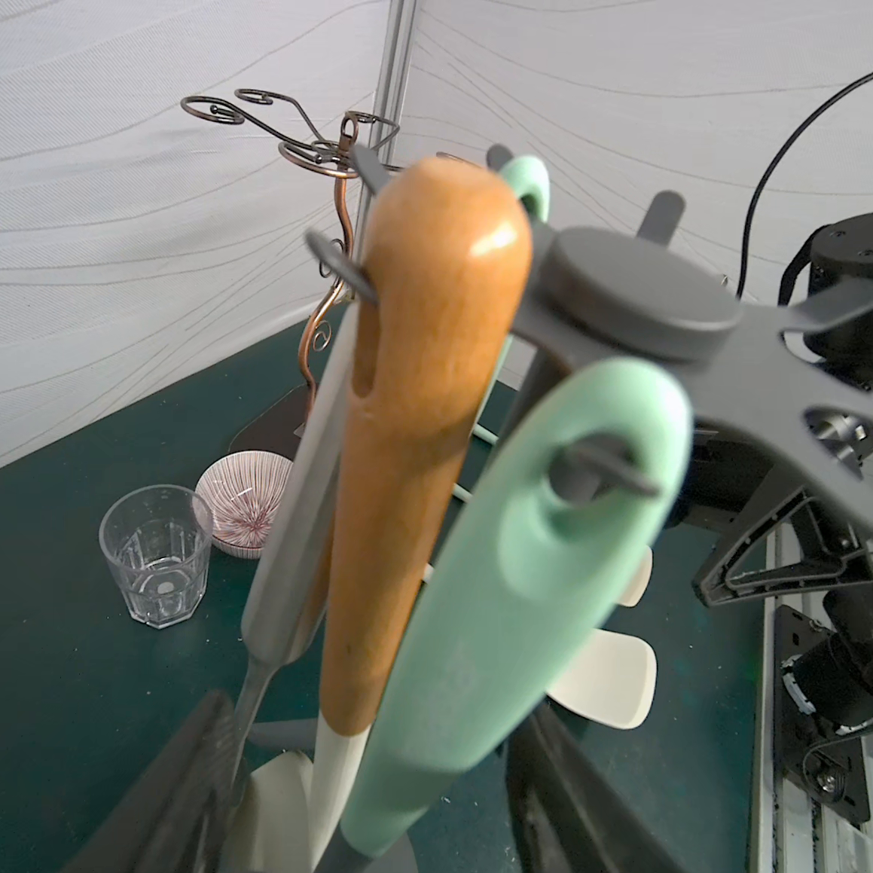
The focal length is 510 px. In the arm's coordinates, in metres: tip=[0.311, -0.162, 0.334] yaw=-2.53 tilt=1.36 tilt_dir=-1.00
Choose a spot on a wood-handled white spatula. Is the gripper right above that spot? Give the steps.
Wood-handled white spatula: pixel (424, 438)
Where the gripper would land: (370, 722)
Gap right in the picture ≈ -0.004 m
Gap up in the picture ≈ 0.009 m
Picture right, in the arm's axes = (cos(yaw), sin(yaw)) = (cos(-2.53), sin(-2.53)) = (-0.819, -0.574)
Picture up, in the arm's axes = (-sin(yaw), cos(yaw)) = (0.574, -0.819)
Move = gap right * picture right + gap up * picture up = -0.004 * (-0.819, -0.574) + 0.009 * (0.574, -0.819) = (0.008, -0.005) m
Target = tip + move = (0.311, -0.162) + (0.008, -0.005) = (0.319, -0.167) m
Distance to move = sqrt(0.008^2 + (-0.005)^2) = 0.009 m
Lined up (within 0.02 m)? 0.009 < 0.02, so yes
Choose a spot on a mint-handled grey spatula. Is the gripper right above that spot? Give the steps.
Mint-handled grey spatula: pixel (516, 563)
Where the gripper would land: (370, 722)
Gap right in the picture ≈ 0.005 m
Gap up in the picture ≈ -0.008 m (as if seen from straight overhead; perspective puts the point's pixel above the landing spot)
Picture right, in the arm's axes = (cos(yaw), sin(yaw)) = (cos(-2.53), sin(-2.53)) = (-0.819, -0.574)
Picture up, in the arm's axes = (-sin(yaw), cos(yaw)) = (0.574, -0.819)
Move = gap right * picture right + gap up * picture up = 0.005 * (-0.819, -0.574) + (-0.008) * (0.574, -0.819) = (-0.009, 0.004) m
Target = tip + move = (0.311, -0.162) + (-0.009, 0.004) = (0.302, -0.158) m
Distance to move = sqrt((-0.009)^2 + 0.004^2) = 0.010 m
Lined up (within 0.02 m)? 0.010 < 0.02, so yes
